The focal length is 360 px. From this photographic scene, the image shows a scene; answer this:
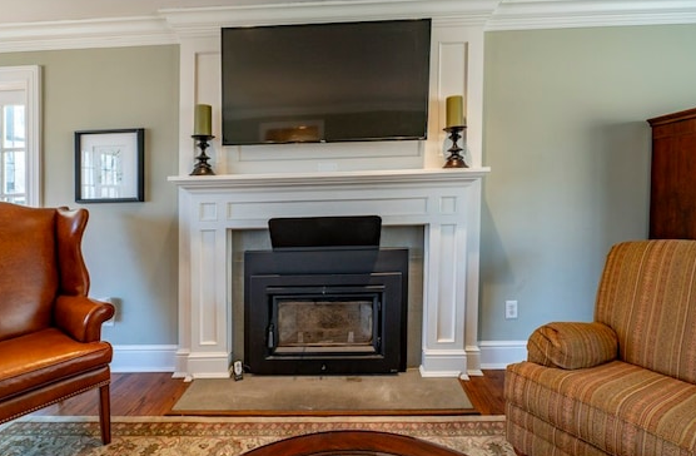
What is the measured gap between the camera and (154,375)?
2.47m

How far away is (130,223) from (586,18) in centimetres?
333

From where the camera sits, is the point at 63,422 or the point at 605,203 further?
the point at 605,203

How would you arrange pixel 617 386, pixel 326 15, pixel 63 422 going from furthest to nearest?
pixel 326 15 > pixel 63 422 > pixel 617 386

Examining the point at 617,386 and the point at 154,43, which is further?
the point at 154,43

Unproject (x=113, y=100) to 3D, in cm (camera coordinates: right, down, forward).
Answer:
(-162, -88, 247)

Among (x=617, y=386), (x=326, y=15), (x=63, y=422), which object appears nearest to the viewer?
(x=617, y=386)

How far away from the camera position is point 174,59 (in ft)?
8.00

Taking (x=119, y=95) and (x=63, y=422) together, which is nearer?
(x=63, y=422)

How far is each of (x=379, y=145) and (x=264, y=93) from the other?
2.65ft

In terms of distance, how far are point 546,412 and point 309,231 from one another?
150cm

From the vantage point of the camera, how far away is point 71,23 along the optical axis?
7.85 feet

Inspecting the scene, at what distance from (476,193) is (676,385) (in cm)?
136

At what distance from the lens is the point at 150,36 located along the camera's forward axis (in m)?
2.42

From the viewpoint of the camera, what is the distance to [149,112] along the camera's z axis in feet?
8.07

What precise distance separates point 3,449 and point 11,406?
0.52 m

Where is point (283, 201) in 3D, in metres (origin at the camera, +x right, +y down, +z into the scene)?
(-0.42, -0.17, 2.33)

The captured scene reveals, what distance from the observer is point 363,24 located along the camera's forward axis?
2252mm

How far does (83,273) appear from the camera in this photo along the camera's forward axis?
195 centimetres

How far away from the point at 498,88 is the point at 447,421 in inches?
81.3

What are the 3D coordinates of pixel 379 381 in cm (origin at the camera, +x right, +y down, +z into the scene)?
(20, 97, 231)

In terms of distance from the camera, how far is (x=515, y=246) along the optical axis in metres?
2.49

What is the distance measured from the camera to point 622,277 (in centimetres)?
165
